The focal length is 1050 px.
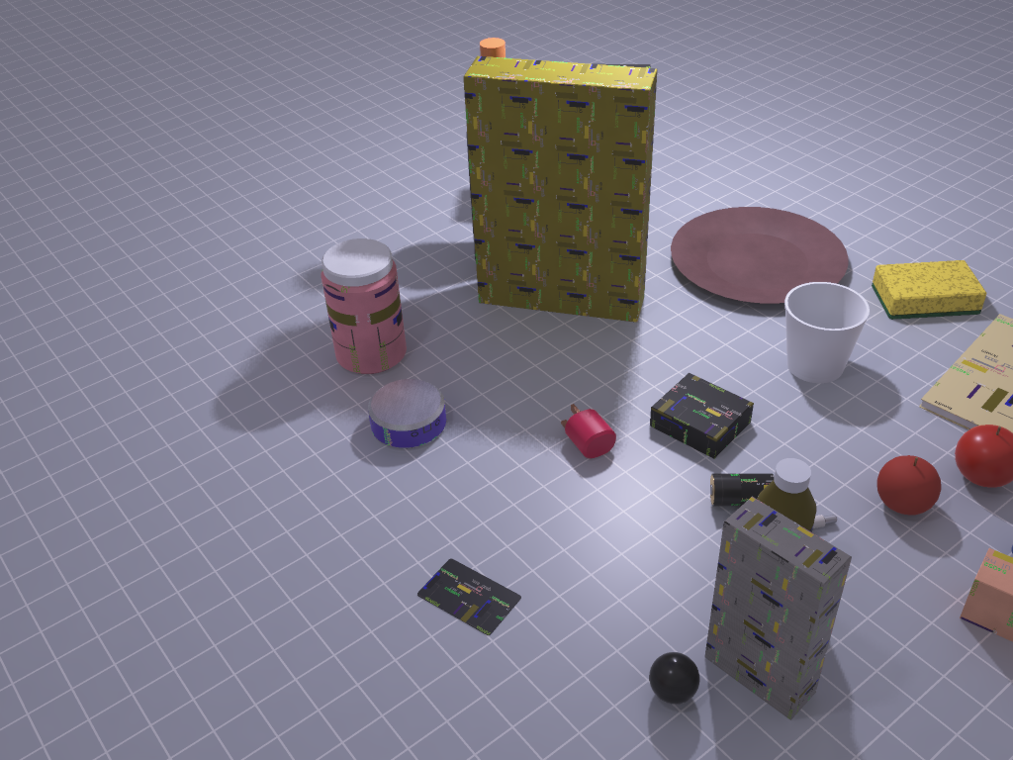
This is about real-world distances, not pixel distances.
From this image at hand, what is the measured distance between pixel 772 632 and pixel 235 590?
0.50 meters

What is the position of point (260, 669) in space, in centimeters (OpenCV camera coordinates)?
(-22.1, 26.0, 94.4)

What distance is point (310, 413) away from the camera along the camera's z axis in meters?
1.21

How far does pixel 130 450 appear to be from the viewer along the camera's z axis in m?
1.17

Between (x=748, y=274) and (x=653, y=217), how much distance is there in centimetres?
18.8

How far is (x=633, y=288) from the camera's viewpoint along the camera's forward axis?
1280 mm

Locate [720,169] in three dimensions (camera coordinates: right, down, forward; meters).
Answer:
(0.324, -0.318, 1.594)

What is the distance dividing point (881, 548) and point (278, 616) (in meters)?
0.58

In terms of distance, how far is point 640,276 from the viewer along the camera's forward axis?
1273mm

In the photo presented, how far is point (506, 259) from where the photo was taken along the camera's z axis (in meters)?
1.30

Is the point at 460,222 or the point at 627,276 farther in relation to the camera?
the point at 460,222

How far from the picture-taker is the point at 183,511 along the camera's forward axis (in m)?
1.10

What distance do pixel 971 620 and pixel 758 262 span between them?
58.7 cm

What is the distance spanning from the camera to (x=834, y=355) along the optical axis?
3.859ft

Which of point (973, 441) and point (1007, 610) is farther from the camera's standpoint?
point (973, 441)

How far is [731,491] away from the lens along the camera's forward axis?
41.37 inches

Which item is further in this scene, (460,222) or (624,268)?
(460,222)

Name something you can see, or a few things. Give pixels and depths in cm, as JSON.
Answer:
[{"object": "can", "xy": [407, 414], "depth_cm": 114.6}]
